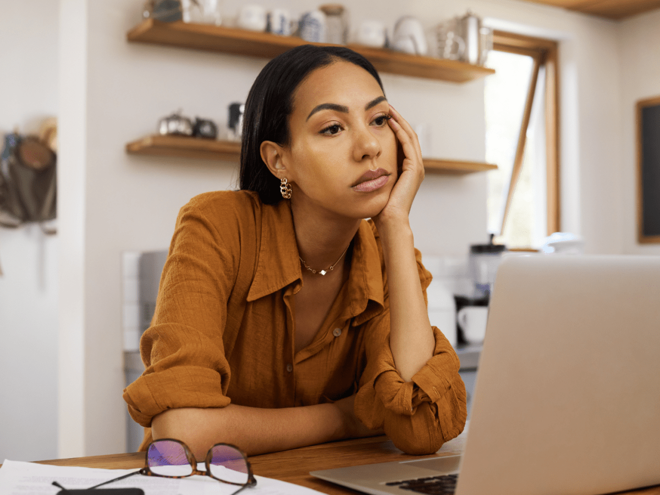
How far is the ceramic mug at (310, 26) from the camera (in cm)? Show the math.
Opposite edges: (313, 10), (313, 42)
Physical size ≈ 12.8 cm
Size in the image = 42 − 10 = 32 px
Focal length ≈ 670 px
Depth = focal length × physical size / size in the image = 670 × 12.8 / 32 = 268.0 cm
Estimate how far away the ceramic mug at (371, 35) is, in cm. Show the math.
Opposite edges: (356, 35), (386, 35)
Physical size ≈ 12.4 cm
Size in the image = 386 − 356 = 30 px
Depth = focal length × physical size / size in the image = 670 × 12.4 / 30 = 276.9 cm
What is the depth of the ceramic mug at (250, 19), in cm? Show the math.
Opposite edges: (238, 18), (266, 18)
Physical size ≈ 11.0 cm
Size in the image = 266 − 238 = 28 px
Depth = focal length × physical size / size in the image = 670 × 11.0 / 28 = 263.2 cm
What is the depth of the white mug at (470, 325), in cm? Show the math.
Opposite edges: (472, 306), (472, 344)
Physical size ≈ 15.8 cm
Size in the image = 344 − 306 = 38 px
Depth = focal length × physical size / size in the image = 670 × 15.8 / 38 = 278.6 cm
